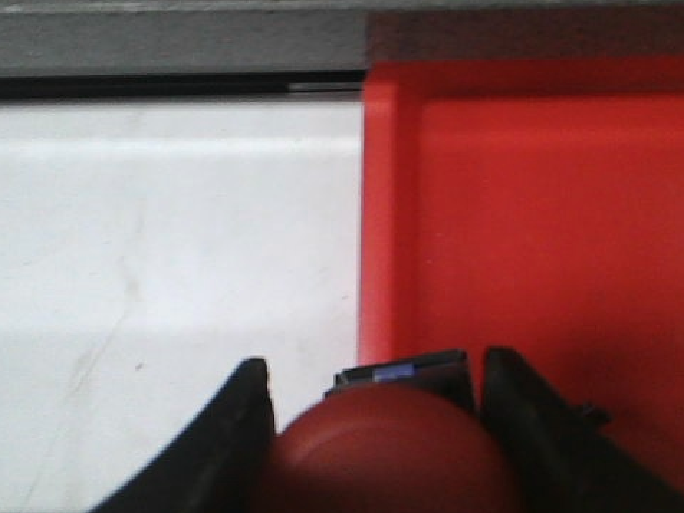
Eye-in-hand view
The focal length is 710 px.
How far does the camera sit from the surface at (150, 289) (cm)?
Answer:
30.8 cm
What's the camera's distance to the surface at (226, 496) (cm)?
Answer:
8.2 cm
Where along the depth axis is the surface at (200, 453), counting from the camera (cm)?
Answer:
8.6 cm
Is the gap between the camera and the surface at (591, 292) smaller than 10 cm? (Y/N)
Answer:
N
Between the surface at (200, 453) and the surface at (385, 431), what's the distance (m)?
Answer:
0.023 m
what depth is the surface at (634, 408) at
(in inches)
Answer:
11.0 in
